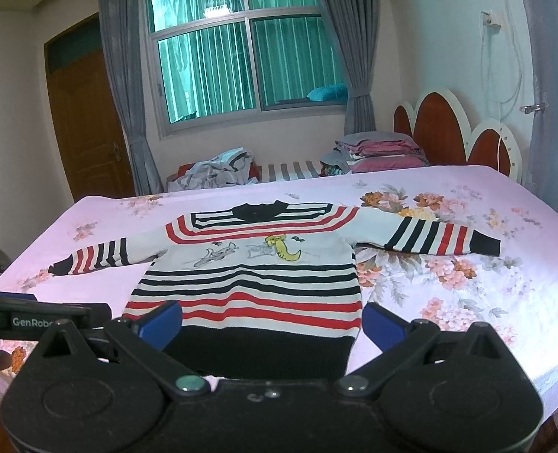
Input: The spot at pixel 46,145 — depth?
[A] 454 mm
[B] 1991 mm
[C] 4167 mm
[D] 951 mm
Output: B
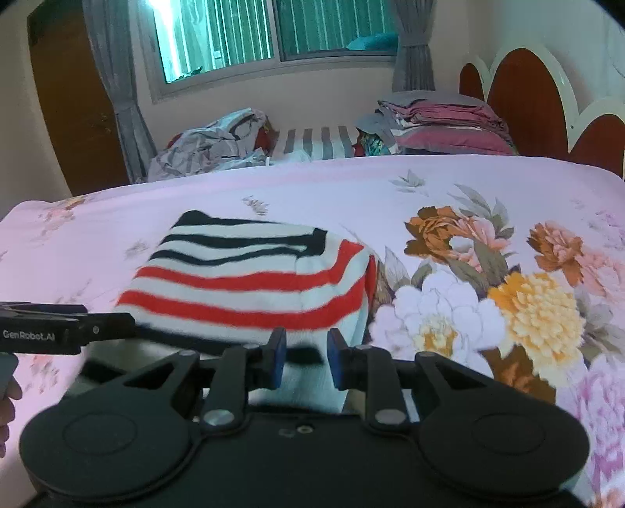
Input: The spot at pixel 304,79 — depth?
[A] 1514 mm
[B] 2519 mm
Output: A
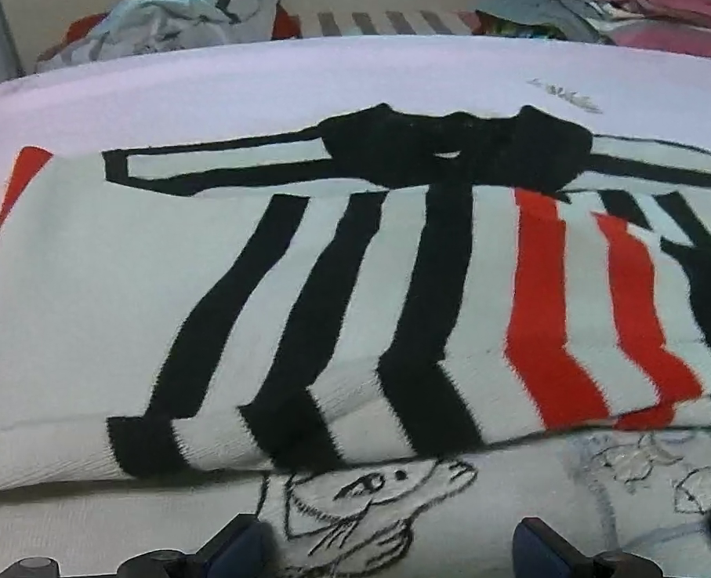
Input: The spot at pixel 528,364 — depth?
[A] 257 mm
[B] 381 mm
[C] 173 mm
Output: C
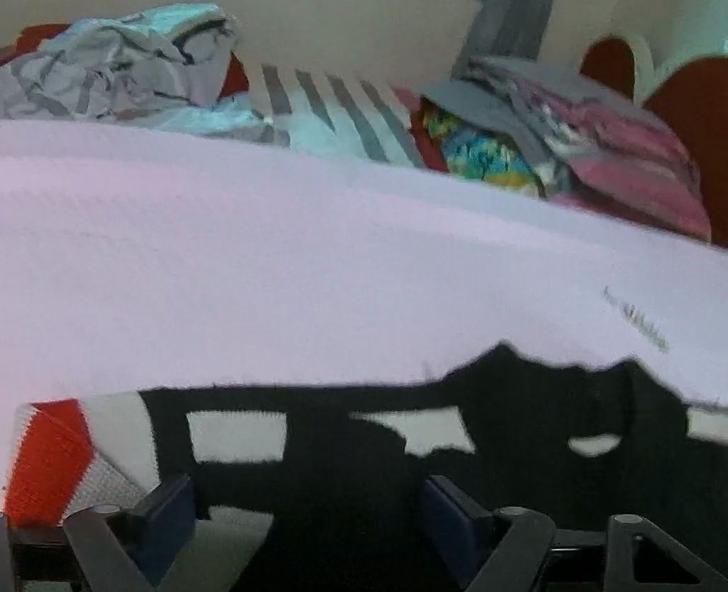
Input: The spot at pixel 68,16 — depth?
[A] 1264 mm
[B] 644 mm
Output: A
